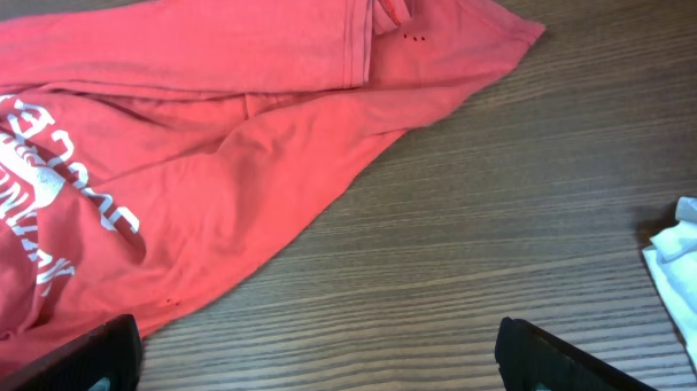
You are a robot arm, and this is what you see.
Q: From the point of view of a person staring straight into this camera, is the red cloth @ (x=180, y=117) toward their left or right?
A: right
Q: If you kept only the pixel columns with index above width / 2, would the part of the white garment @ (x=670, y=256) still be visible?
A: yes
